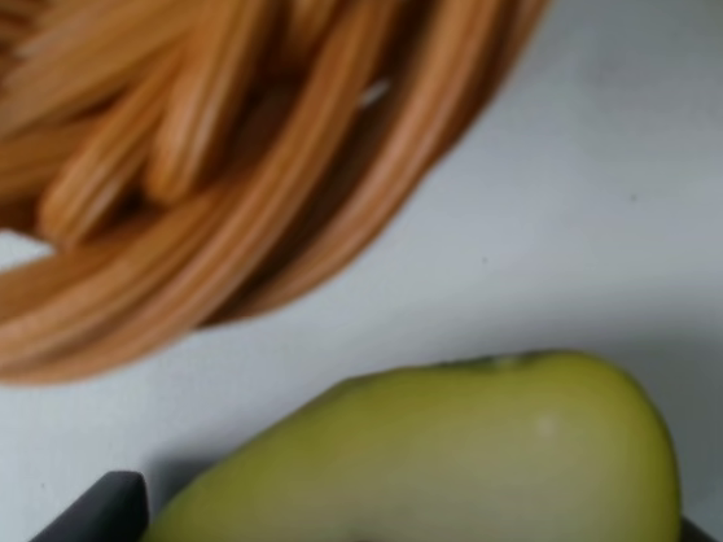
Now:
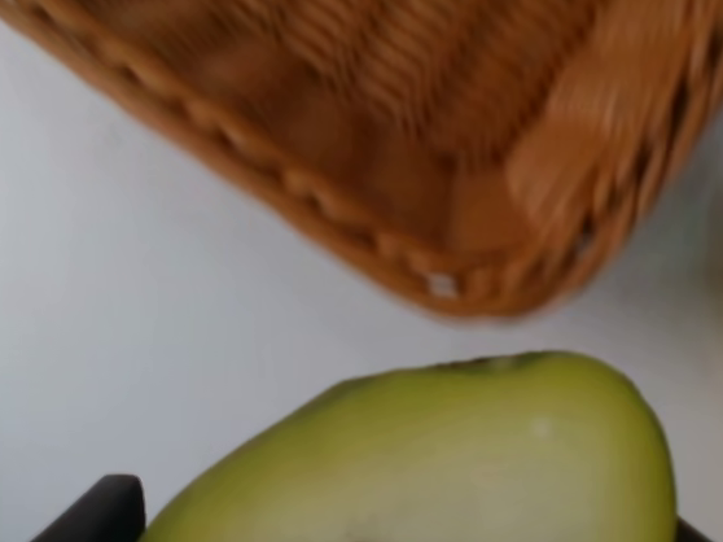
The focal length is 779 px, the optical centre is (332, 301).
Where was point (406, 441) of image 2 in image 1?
moved
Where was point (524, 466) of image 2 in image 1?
moved
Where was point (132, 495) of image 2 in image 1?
on the gripper
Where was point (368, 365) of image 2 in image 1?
[149, 415]
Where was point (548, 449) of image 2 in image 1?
moved
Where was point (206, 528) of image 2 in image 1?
moved
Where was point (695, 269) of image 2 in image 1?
out of view
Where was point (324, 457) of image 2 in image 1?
moved
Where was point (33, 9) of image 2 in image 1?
out of view
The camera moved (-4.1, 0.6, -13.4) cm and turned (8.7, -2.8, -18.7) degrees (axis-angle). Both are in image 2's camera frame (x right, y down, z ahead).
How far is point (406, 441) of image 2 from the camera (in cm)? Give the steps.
Match in image 1: it moved, so can't triangulate
Estimated depth ≈ 8.7 cm
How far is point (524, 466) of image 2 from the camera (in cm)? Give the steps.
Match in image 1: it moved, so can't triangulate
Estimated depth ≈ 8.4 cm
